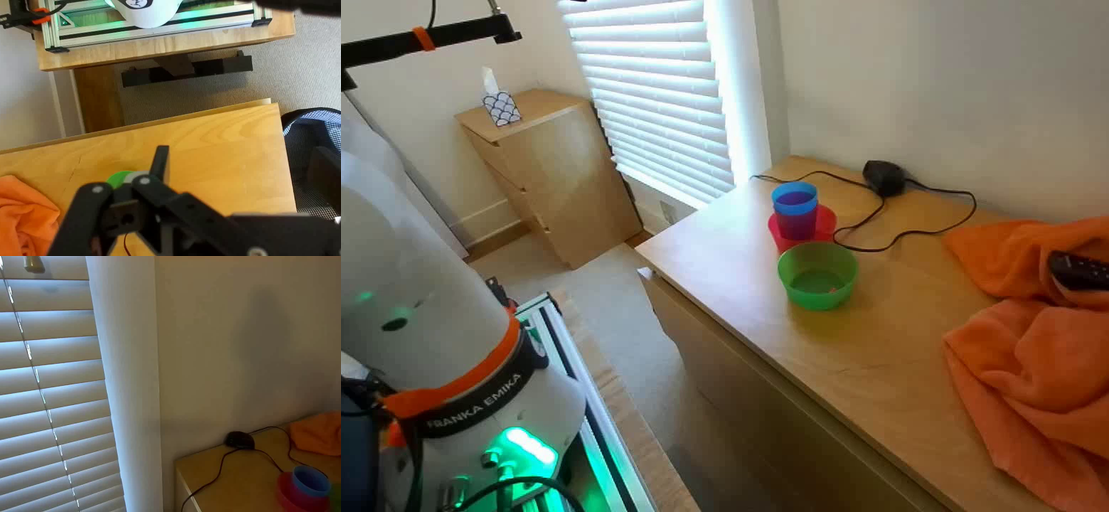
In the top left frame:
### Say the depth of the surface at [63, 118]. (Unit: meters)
Looks like 1.32 meters.

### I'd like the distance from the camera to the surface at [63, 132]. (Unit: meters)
I'd say 1.30 meters.

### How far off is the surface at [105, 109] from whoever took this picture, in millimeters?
Around 1432 millimeters.

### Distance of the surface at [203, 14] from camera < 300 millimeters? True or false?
False.

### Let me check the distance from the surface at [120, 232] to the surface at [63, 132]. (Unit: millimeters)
The distance is about 1283 millimeters.

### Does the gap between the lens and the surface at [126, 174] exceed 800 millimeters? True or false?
False.

